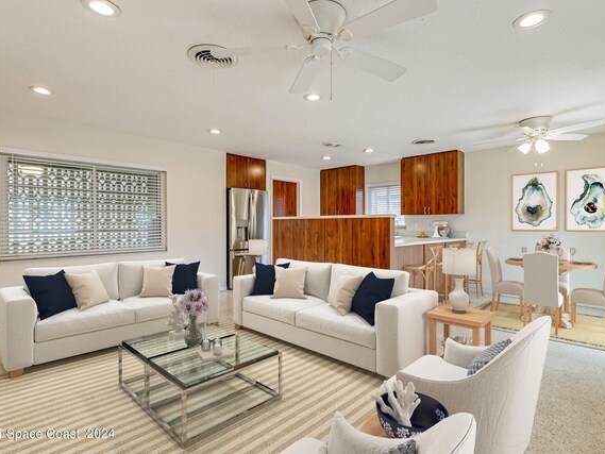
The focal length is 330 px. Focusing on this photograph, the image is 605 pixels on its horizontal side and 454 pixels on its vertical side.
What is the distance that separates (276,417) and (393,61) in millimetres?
2845

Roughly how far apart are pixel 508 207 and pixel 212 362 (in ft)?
18.7

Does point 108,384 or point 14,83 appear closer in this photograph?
point 108,384

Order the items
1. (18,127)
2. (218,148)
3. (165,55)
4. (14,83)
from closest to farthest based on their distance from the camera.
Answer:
(165,55)
(14,83)
(18,127)
(218,148)

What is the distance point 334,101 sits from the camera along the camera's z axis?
12.0ft

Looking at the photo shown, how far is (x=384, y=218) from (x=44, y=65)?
3.72 m

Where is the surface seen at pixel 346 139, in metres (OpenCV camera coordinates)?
(0.71, -1.41, 5.32)

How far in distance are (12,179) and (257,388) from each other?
395 centimetres

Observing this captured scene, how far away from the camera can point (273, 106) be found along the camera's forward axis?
149 inches

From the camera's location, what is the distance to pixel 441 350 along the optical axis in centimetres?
319

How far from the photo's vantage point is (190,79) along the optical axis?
304cm

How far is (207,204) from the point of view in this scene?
5.86 m

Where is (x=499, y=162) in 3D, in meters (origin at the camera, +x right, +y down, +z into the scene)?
(3.53, -1.16, 5.91)

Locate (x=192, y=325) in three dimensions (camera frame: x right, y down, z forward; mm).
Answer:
(-836, 755, 2521)

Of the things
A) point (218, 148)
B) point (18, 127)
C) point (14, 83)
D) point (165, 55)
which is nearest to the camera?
point (165, 55)

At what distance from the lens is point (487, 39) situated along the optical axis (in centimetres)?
238

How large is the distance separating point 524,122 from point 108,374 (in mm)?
5415

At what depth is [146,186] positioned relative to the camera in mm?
5165

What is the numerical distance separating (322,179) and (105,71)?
5.72 metres

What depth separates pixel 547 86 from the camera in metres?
3.21

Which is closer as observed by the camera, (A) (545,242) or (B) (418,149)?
(A) (545,242)

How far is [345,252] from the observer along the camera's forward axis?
4608 millimetres

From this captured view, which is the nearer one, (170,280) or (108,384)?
(108,384)
